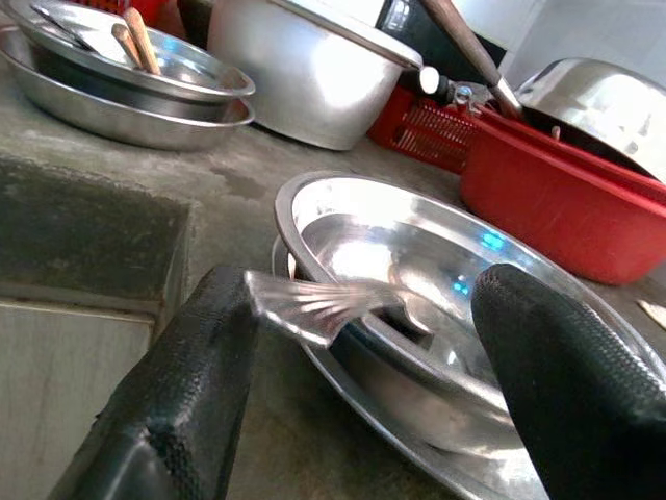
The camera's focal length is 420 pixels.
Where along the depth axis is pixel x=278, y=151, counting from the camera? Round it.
38 cm
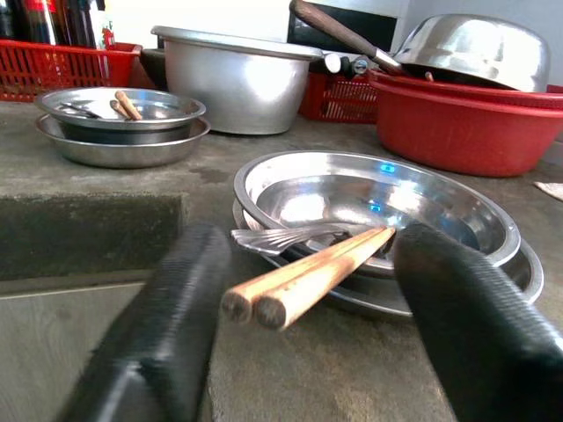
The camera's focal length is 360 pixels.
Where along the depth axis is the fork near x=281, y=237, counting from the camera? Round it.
14 cm
